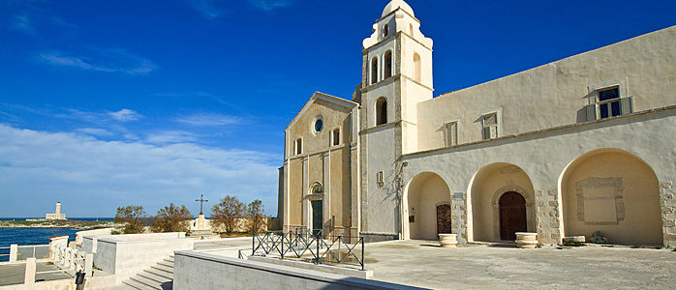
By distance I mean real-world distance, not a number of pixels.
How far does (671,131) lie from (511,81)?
7.03m

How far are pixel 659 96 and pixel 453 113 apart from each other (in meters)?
8.27

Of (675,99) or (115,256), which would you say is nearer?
(675,99)

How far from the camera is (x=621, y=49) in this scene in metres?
15.5

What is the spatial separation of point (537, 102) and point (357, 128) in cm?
968

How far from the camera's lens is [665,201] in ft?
40.8

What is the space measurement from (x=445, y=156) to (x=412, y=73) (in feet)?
19.3

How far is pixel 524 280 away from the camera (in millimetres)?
8734

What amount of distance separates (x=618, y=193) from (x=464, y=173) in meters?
5.50

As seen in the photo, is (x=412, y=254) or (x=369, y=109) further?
(x=369, y=109)

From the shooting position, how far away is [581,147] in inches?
568

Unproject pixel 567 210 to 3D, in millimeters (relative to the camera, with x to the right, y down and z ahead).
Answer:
(8489, 2423, 15539)

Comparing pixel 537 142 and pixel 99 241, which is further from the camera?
pixel 99 241

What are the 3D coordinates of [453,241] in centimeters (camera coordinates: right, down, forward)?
(459, 382, 1662)

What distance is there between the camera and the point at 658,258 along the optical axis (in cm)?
1073

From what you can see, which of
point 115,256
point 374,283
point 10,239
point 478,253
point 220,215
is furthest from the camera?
point 10,239

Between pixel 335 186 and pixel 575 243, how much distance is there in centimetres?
1363

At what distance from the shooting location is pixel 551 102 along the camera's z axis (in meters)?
17.2

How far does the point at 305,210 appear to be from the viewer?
2717 centimetres

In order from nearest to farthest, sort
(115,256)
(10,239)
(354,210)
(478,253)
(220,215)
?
(478,253) → (115,256) → (354,210) → (220,215) → (10,239)

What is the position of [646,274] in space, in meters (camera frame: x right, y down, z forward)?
(6.54, 2.74, 8.88)

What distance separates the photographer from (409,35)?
75.3ft

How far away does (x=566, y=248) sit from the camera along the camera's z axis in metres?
13.6
